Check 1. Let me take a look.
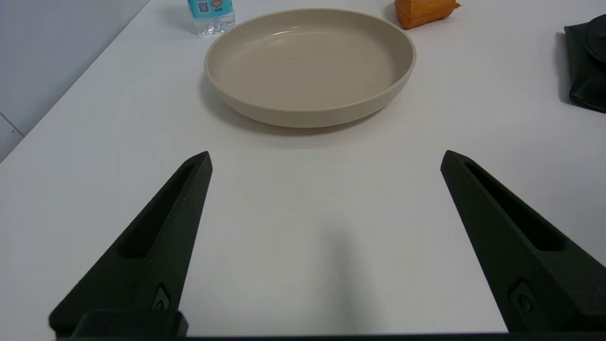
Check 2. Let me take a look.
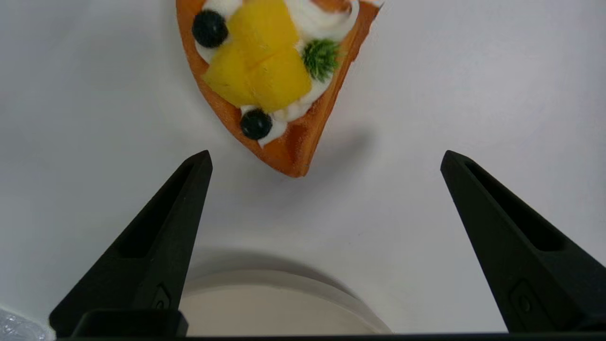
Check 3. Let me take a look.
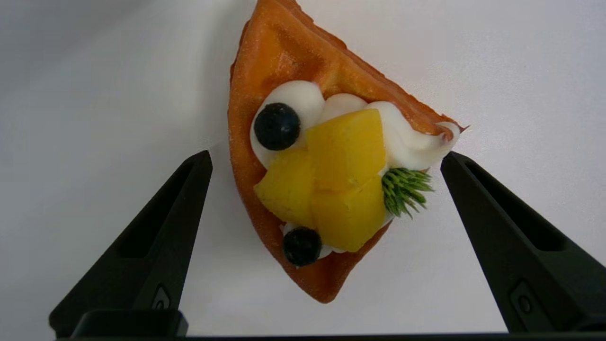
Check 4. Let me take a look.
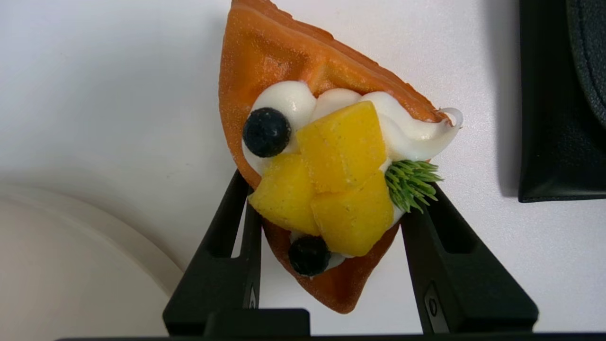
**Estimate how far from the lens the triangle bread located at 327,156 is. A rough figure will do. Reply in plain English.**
Seen from the camera, the triangle bread located at 327,156 lies at a depth of 81mm.

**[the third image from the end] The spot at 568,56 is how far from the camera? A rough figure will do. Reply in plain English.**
The distance from the camera to the spot at 568,56 comes out to 153mm.

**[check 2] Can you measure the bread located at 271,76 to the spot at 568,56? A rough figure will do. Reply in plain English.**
Going straight from the bread located at 271,76 to the spot at 568,56 covers 153mm.

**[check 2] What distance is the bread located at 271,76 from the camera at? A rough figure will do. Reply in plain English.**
The camera is separated from the bread located at 271,76 by 110mm.

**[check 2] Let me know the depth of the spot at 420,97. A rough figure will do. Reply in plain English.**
The z-distance from the camera to the spot at 420,97 is 164mm.

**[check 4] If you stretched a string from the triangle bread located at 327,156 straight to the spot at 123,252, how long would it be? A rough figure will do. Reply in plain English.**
The vector from the triangle bread located at 327,156 to the spot at 123,252 has a length of 97mm.

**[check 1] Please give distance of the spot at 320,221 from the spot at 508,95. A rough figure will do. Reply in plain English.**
The 3D distance between the spot at 320,221 and the spot at 508,95 comes to 236mm.

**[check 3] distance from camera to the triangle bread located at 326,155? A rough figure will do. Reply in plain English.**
The triangle bread located at 326,155 has a depth from the camera of 85mm.

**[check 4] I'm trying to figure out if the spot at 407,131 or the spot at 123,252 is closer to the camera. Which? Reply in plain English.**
Depth-wise, of the spot at 407,131 and the spot at 123,252, the nearer is the spot at 407,131.

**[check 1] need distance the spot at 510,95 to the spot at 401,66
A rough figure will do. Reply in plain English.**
The straight-line distance between the spot at 510,95 and the spot at 401,66 is 110mm.

